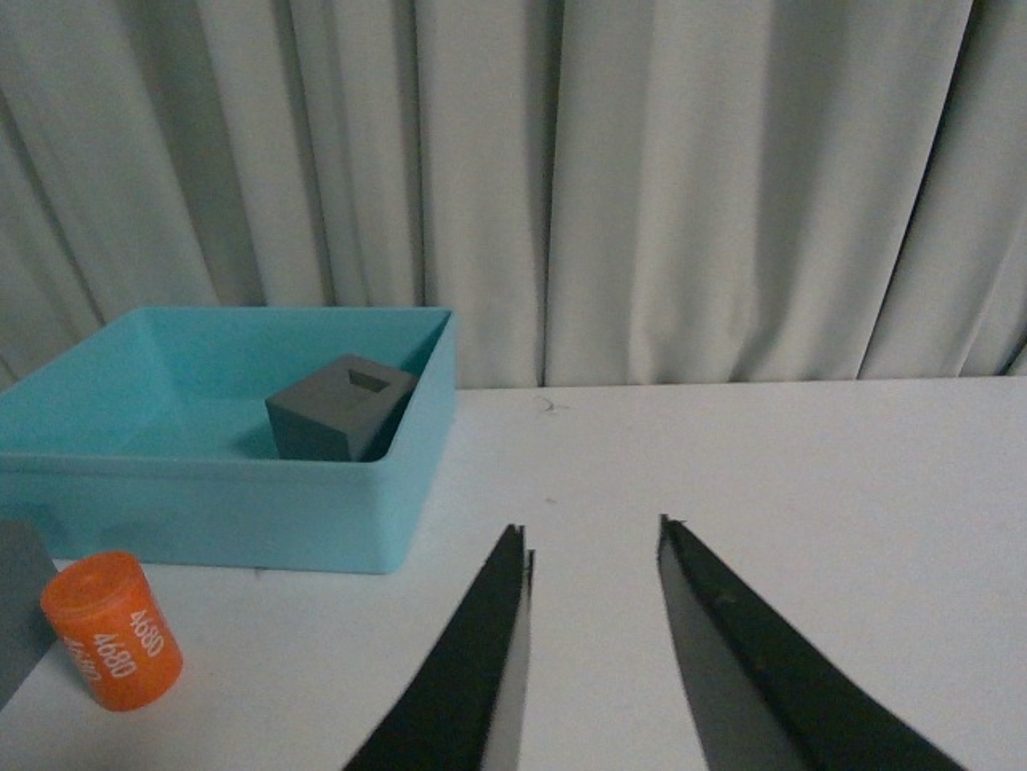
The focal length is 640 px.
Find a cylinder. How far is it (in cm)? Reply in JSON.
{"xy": [98, 603], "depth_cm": 32.2}
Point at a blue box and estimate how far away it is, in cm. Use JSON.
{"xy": [137, 442], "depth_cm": 59.1}
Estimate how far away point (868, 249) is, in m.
0.563
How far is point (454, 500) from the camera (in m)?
0.509
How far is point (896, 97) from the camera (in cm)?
49.2
